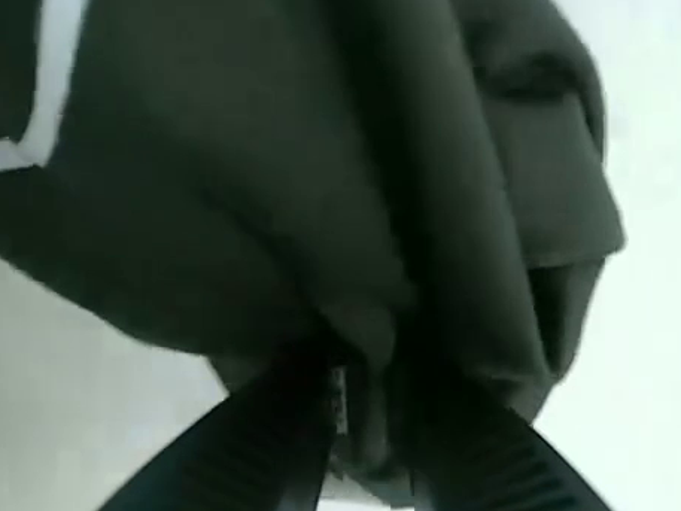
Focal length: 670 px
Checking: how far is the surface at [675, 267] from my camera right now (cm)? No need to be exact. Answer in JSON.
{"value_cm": 12}
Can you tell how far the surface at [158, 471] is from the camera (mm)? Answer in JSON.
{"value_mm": 93}
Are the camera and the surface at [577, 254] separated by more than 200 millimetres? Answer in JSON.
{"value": false}
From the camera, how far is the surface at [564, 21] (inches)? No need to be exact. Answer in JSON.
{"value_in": 4}
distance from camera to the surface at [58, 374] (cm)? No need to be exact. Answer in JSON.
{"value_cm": 16}
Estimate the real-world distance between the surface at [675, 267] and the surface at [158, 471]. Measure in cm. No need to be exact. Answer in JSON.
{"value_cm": 10}
